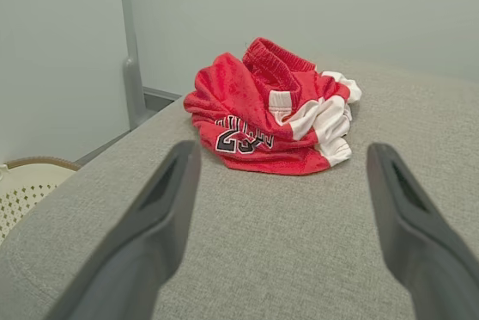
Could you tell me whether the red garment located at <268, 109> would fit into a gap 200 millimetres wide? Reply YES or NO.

YES

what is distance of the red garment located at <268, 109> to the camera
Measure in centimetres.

37.1 centimetres or so.

